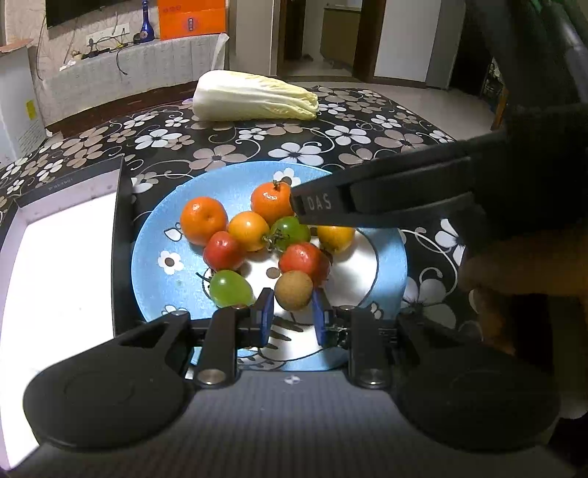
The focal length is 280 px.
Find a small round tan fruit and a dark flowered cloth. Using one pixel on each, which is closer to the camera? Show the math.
Small round tan fruit: pixel (293, 289), depth ≈ 14.9 cm
Dark flowered cloth: pixel (166, 145), depth ≈ 35.6 cm
Compare the depths: 14.9 < 35.6
Answer: small round tan fruit
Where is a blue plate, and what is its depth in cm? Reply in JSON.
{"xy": [368, 274], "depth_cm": 20.5}
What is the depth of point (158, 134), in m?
0.381
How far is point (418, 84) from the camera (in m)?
2.572
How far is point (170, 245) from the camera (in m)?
0.209
